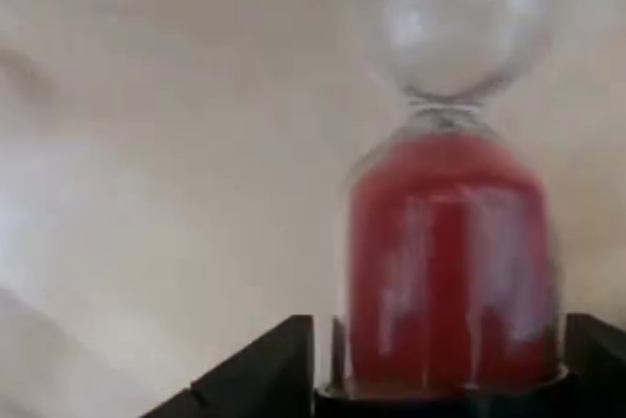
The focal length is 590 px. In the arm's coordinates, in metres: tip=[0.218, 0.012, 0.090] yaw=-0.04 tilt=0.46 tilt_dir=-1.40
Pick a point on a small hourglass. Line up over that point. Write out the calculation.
Small hourglass: pixel (445, 254)
Going straight down, the gripper lands at: (385, 75)
Offset right in the image ≈ -0.001 m
Offset up in the image ≈ 0.028 m (measured parallel to the ground, though from here the point appears below the landing spot)
Image right, in the arm's axes = (cos(yaw), sin(yaw)) = (cos(-0.04), sin(-0.04)) = (0.999, -0.040)
Image up, in the arm's axes = (-sin(yaw), cos(yaw)) = (0.040, 0.999)
Move = offset right × image right + offset up × image up = -0.001 × (0.999, -0.040) + 0.028 × (0.040, 0.999) = (0.000, 0.028) m
Target = tip + move = (0.218, 0.012) + (0.000, 0.028) = (0.218, 0.040) m
Length of the move = √(0.000² + 0.028²) = 0.028 m
Lined up before the move (within 0.02 m)? 0.028 ≥ 0.02, so no
